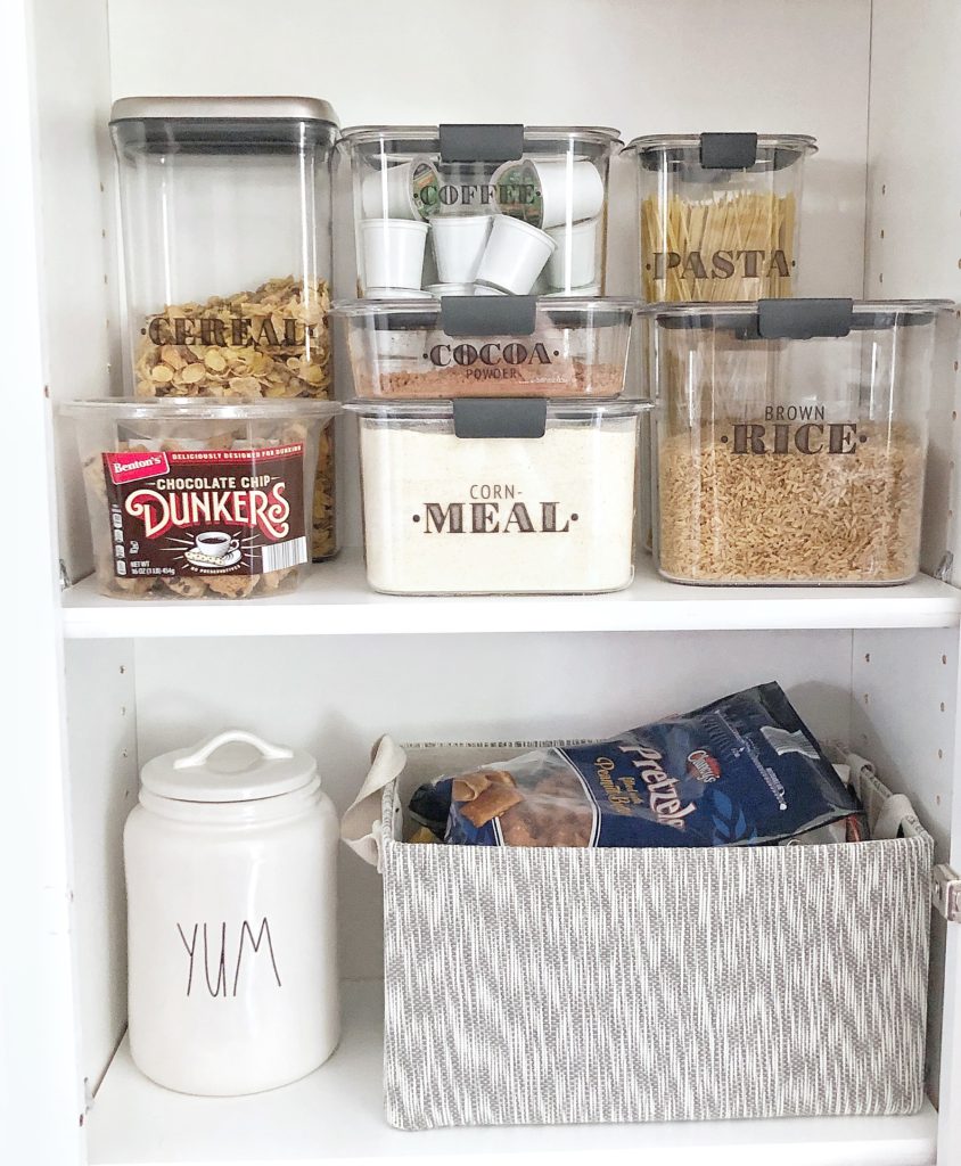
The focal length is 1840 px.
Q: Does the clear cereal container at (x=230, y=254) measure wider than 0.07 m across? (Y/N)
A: Y
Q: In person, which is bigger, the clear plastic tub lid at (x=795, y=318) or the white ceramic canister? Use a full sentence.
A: Of the clear plastic tub lid at (x=795, y=318) and the white ceramic canister, the bigger one in real life is the white ceramic canister.
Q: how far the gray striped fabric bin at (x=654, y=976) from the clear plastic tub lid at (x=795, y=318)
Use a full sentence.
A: The 3D distance between the gray striped fabric bin at (x=654, y=976) and the clear plastic tub lid at (x=795, y=318) comes to 0.4 m.
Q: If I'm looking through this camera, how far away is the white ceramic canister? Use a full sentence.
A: The white ceramic canister has a depth from the camera of 1.3 m.
